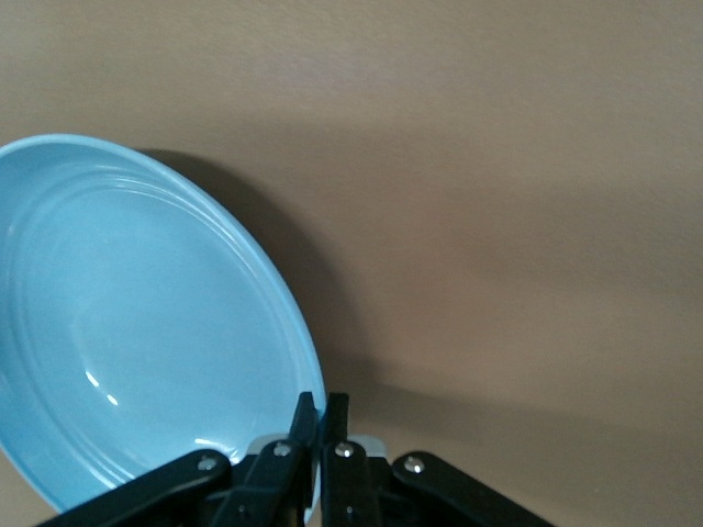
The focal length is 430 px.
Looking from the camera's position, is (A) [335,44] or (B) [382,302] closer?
(A) [335,44]

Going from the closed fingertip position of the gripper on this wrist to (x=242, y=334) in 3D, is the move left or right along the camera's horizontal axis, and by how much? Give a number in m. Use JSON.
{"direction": "left", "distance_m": 0.032}

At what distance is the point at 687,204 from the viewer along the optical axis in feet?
0.373

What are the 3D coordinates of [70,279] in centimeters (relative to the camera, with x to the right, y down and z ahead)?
(-12.4, 0.6, 18.5)

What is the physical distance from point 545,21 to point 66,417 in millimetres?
261

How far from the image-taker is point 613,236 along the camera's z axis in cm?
12.2

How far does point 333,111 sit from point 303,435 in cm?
10.3

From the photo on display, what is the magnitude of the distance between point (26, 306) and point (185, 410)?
0.293 ft

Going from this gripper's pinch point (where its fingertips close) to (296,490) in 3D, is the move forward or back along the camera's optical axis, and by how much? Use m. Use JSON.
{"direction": "back", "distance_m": 0.054}

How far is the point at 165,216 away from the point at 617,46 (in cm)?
15.2

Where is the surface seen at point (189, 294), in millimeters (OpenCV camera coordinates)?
(-65, 12, 167)

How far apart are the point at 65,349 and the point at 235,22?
16.7cm

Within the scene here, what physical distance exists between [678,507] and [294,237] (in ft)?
0.518

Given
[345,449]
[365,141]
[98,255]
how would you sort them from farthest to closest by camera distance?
[98,255], [365,141], [345,449]

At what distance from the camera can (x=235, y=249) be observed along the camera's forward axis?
5.88 inches

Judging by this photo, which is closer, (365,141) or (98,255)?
(365,141)

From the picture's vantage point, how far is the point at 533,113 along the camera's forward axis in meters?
0.119

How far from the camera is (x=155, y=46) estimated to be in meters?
0.152

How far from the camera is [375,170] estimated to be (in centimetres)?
13.9

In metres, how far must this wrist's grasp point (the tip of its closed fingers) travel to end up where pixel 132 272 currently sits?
0.098

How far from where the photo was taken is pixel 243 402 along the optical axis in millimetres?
175

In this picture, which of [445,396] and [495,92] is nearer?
[495,92]

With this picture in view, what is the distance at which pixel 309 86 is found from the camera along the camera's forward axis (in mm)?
138

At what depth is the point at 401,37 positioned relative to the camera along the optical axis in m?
0.125

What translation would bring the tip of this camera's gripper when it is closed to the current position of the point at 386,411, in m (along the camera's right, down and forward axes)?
(0.023, -0.003, 0.002)

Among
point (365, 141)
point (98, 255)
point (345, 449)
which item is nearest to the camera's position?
point (345, 449)

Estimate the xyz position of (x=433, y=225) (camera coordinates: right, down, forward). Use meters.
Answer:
(0.026, -0.013, 0.138)
